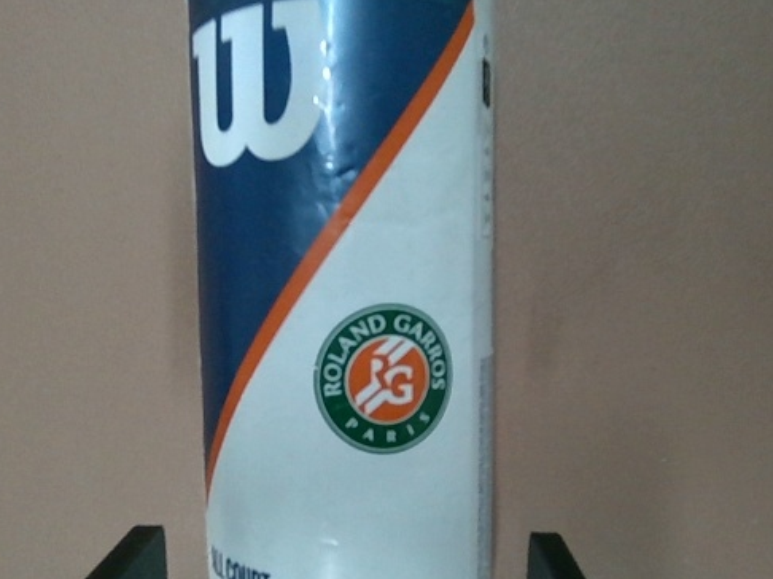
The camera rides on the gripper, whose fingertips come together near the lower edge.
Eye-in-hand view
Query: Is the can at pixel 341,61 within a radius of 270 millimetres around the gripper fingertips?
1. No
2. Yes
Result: 2.
